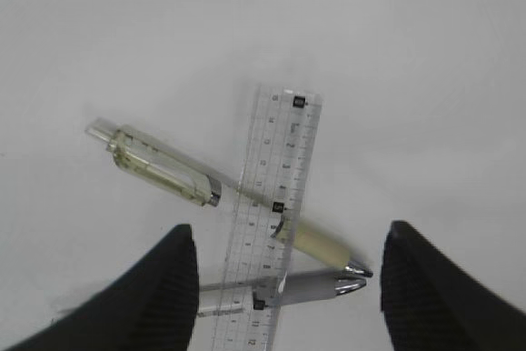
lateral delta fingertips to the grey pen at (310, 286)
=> 1.2cm to the right
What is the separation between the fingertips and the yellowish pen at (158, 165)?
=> 9.7cm
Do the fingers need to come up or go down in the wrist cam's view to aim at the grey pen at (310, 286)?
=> down
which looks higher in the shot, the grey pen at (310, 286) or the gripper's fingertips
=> the gripper's fingertips
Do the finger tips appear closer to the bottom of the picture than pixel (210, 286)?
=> no
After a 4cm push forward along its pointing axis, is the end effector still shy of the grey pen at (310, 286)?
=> yes
